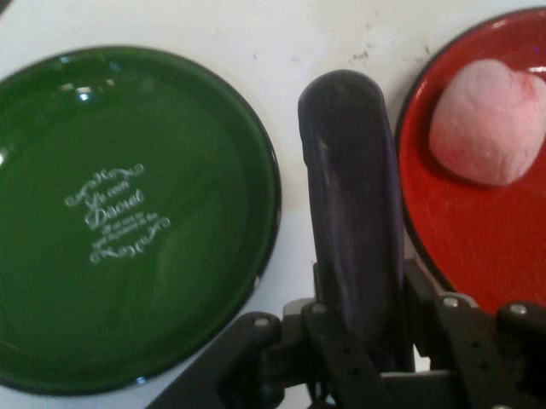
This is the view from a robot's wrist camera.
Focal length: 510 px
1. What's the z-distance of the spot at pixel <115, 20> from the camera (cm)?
39.0cm
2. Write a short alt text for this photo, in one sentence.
A robot gripper holds a long dark purple object above a white table with a green plate and a red plate.
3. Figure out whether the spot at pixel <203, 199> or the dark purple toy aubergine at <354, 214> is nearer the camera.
the dark purple toy aubergine at <354, 214>
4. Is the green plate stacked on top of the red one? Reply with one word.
No
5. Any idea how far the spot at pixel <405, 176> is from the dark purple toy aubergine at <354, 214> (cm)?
18.1cm
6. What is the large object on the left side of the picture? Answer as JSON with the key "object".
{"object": "green plate"}
